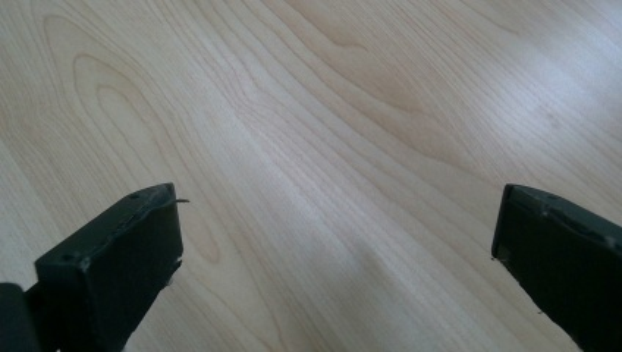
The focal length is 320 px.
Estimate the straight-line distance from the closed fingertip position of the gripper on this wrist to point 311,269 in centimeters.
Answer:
4.5

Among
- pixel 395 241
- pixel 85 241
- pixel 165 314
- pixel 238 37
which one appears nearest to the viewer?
pixel 85 241

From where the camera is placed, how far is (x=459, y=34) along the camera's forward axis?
19.8 centimetres

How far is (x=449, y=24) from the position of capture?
0.200 meters

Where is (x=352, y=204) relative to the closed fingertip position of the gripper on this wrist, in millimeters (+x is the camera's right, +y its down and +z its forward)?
(11, 7, 40)

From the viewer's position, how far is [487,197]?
164mm

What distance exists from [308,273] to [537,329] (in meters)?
0.110

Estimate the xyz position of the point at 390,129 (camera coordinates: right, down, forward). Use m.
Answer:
(0.043, -0.024, 0.169)

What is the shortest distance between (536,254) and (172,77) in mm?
165

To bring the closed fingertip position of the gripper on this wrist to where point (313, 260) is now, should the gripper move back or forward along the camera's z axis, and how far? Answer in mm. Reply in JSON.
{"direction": "forward", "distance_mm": 29}

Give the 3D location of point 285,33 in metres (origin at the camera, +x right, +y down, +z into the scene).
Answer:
(-0.014, -0.081, 0.180)

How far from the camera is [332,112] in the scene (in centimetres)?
16.7

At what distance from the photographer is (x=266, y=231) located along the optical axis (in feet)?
0.469

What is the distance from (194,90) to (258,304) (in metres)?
0.107

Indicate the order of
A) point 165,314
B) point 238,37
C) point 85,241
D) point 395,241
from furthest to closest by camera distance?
point 238,37
point 395,241
point 165,314
point 85,241

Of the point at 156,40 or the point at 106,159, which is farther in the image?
the point at 156,40

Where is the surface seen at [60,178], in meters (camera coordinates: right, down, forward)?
(-0.109, 0.001, 0.138)

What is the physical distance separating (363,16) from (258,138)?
10.2cm

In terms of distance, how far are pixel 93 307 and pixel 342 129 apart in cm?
13.1

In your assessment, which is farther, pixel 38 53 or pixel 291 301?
pixel 38 53

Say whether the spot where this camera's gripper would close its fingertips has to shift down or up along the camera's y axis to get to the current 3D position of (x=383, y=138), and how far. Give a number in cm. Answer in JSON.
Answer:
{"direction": "up", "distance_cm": 2.6}

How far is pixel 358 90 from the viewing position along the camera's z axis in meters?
0.174

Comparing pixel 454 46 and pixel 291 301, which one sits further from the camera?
pixel 454 46

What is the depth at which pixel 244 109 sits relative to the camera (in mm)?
161

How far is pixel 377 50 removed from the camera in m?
0.185

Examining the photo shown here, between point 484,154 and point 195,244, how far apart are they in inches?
6.05

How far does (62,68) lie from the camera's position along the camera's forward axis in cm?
15.5
